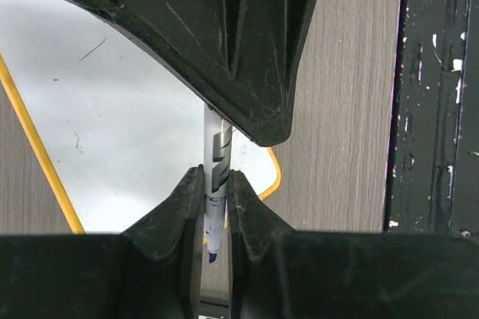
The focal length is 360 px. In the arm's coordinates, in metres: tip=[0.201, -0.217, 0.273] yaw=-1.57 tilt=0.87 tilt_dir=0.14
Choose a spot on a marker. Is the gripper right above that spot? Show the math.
Marker: pixel (218, 127)
Spot straight below the gripper: (213, 176)
Error right in the image ≈ 0.006 m
Error up in the image ≈ 0.020 m
Image right, in the arm's axes = (cos(yaw), sin(yaw)) = (cos(-1.57), sin(-1.57)) = (0.001, -1.000)
Image up, in the arm's axes = (-sin(yaw), cos(yaw)) = (1.000, 0.001)
Move = error right × image right + error up × image up = 0.006 × (0.001, -1.000) + 0.020 × (1.000, 0.001) = (0.020, -0.006) m
New position = tip + move = (0.201, -0.217) + (0.020, -0.006) = (0.221, -0.223) m
Length of the move = √(0.020² + (-0.006)²) = 0.021 m
Lined up (within 0.02 m)? 0.021 ≥ 0.02, so no
